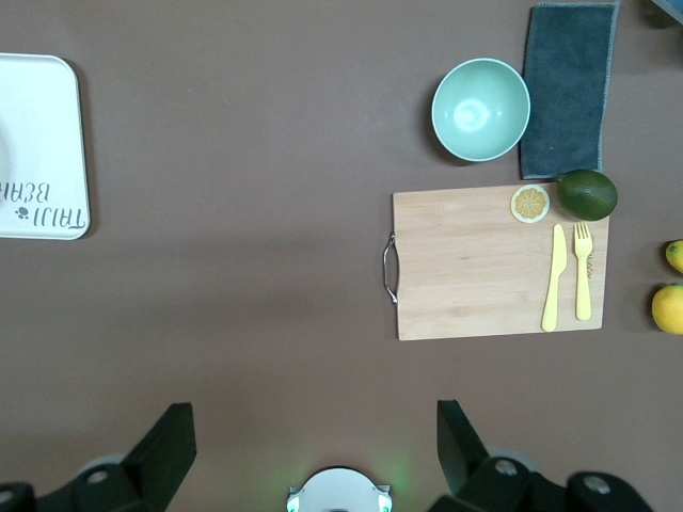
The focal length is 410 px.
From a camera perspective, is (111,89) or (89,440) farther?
(89,440)

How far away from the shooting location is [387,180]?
24.62 inches

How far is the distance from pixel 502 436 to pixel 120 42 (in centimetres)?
86.8

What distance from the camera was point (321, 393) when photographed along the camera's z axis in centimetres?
69.5

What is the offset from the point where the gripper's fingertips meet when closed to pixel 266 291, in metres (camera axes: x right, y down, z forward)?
(-0.113, -0.005, 0.496)

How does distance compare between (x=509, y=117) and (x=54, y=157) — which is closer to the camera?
(x=509, y=117)

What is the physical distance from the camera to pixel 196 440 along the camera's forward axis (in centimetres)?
71.4

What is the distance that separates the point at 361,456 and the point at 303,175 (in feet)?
1.604

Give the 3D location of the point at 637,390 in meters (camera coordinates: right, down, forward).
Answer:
(0.498, 0.226, 0.692)

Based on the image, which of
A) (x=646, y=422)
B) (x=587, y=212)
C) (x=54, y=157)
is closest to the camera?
(x=587, y=212)

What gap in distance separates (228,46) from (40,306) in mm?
512

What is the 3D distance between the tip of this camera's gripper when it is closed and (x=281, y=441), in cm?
61.5

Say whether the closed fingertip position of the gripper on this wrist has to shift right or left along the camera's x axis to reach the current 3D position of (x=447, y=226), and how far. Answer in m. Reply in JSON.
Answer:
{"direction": "right", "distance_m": 0.169}

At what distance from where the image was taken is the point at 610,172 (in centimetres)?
62.0

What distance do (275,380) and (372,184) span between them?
36.0cm

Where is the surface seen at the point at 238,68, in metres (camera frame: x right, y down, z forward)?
(-0.152, -0.273, 0.593)

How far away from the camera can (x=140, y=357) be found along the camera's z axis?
68.4 centimetres

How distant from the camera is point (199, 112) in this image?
1.986 ft

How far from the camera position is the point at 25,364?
2.252 feet

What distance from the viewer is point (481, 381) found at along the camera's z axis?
68.9 centimetres

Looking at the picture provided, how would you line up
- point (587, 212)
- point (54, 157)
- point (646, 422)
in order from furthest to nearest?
point (646, 422) → point (54, 157) → point (587, 212)

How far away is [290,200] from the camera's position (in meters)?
0.631

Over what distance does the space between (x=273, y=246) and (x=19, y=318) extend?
1.438 ft

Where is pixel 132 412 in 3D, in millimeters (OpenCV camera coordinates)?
(-363, 266, 704)

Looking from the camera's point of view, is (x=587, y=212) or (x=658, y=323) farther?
(x=658, y=323)

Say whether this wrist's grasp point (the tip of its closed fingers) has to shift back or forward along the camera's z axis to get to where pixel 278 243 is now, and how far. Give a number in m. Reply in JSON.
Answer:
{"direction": "forward", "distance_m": 0.480}

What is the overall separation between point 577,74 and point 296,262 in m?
0.498
